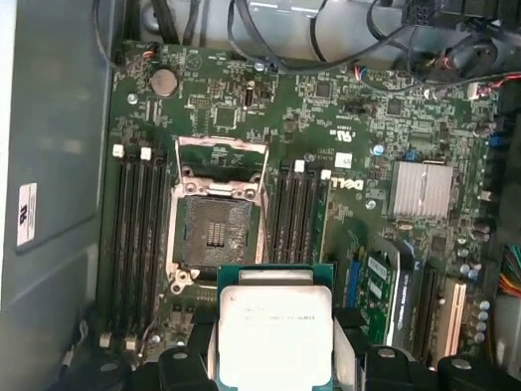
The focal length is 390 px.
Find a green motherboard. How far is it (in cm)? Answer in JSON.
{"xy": [240, 162], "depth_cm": 31.6}
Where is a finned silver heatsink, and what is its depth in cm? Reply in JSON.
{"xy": [421, 186], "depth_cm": 31.3}
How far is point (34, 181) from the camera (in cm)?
20.6
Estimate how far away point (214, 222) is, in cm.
31.5
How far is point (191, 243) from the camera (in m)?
0.32
